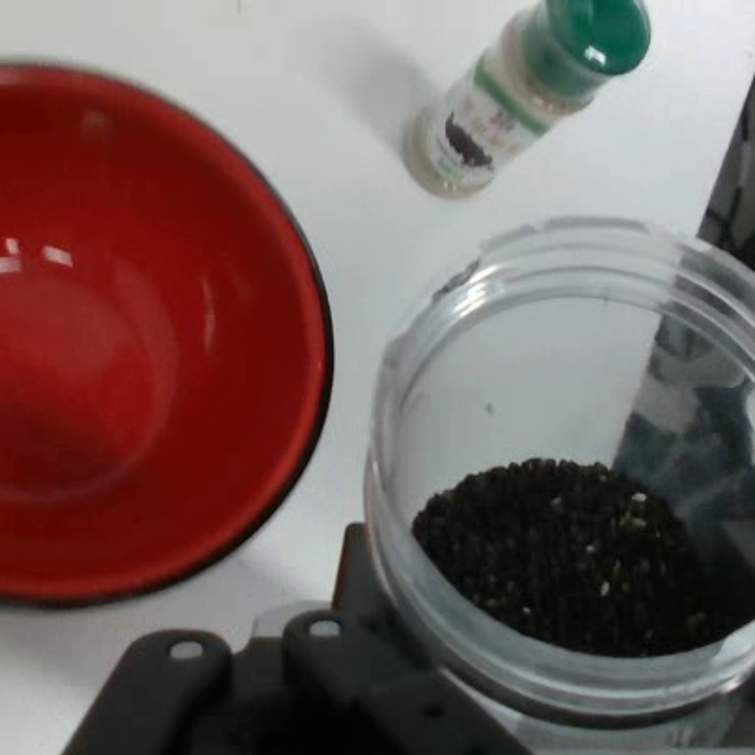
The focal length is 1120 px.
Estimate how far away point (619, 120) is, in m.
0.478
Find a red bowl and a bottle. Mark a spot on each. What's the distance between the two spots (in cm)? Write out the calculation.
Red bowl: at (54, 343), depth ≈ 35.8 cm
Bottle: at (563, 47), depth ≈ 34.8 cm
Gap across the image ≈ 18.3 cm
Depth gap = 35.8 - 34.8 = 1.0 cm
Distance = √(gap across the image² + depth gap²) = √(18.3² + 1.0²) = 18.3 cm
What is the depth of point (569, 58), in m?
0.350
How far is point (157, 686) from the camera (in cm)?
13.0
